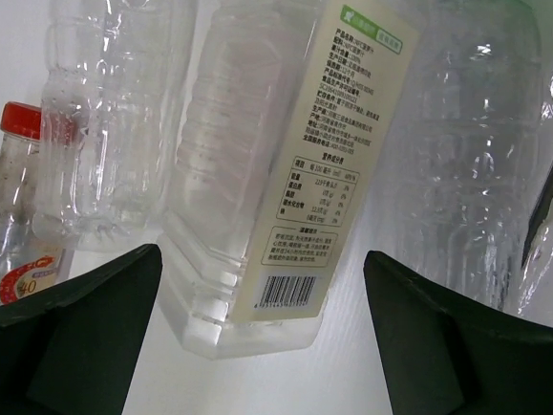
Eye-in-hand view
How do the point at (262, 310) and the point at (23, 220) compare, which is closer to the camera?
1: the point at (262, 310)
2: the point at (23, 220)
1
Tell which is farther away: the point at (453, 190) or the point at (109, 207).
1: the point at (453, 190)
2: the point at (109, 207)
2
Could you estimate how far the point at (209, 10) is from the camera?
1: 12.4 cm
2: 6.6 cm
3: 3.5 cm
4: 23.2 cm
4
